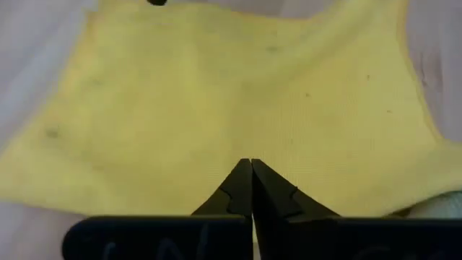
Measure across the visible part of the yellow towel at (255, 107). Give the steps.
Real size ~ 30.5 cm
Edges: (42, 107), (426, 107)
Size in pixels = 426 - 42 = 384 px
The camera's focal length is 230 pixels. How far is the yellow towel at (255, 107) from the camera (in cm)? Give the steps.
Distance from the camera = focal length * real size / size in pixels = 230 * 30.5 / 384 = 18.3 cm
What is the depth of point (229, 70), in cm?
19.7
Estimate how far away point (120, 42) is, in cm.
21.9
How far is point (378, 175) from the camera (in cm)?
15.9
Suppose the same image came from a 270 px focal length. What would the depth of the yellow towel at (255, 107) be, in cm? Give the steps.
Distance from the camera = focal length * real size / size in pixels = 270 * 30.5 / 384 = 21.4 cm
